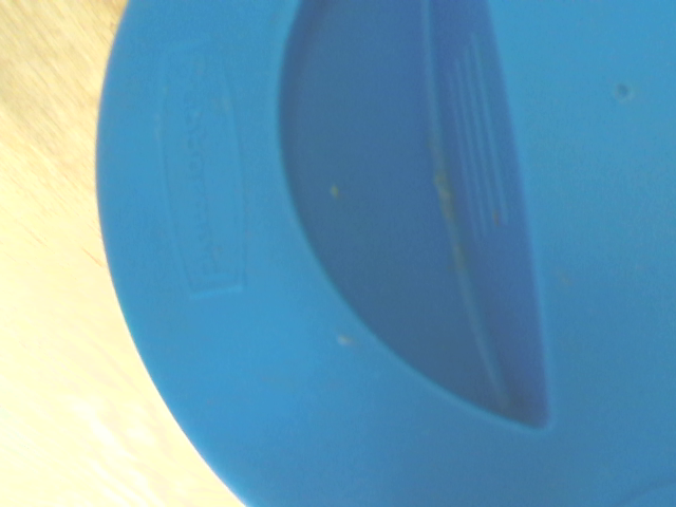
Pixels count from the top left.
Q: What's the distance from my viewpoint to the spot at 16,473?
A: Around 41.8 cm
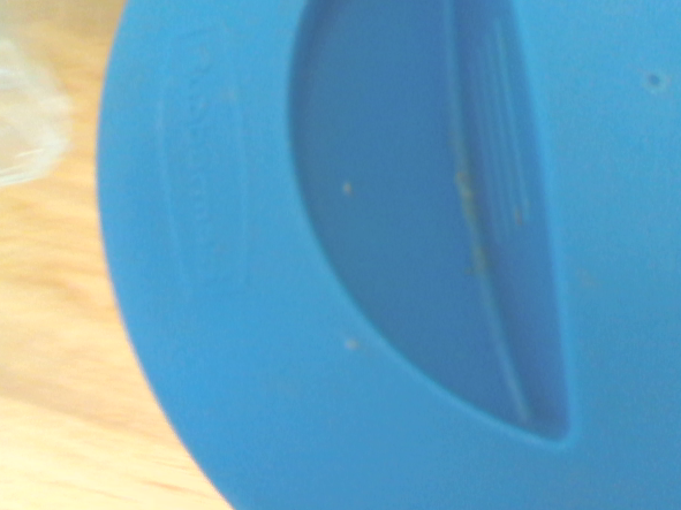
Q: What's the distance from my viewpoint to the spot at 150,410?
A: Around 36.9 cm
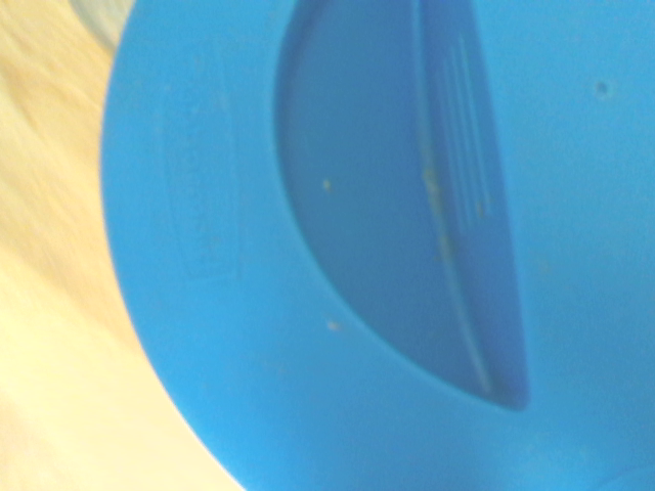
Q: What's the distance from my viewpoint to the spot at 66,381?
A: Around 31.9 cm
